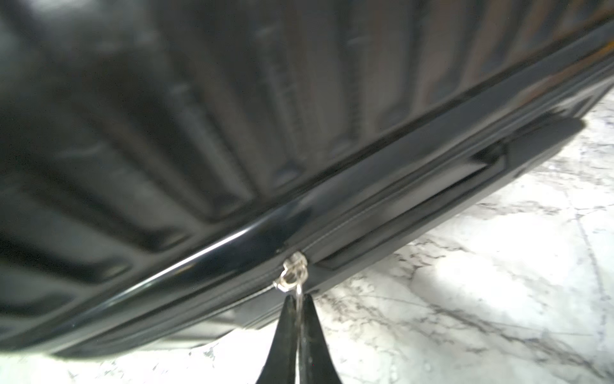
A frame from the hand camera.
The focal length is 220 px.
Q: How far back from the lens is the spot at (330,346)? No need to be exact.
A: 16 centimeters.
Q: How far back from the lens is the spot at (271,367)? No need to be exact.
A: 6 centimeters.
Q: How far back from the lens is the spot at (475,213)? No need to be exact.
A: 19 centimeters.
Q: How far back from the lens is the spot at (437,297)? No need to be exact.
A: 16 centimeters.
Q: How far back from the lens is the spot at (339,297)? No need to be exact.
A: 18 centimeters.
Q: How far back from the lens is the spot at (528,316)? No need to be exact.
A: 14 centimeters.
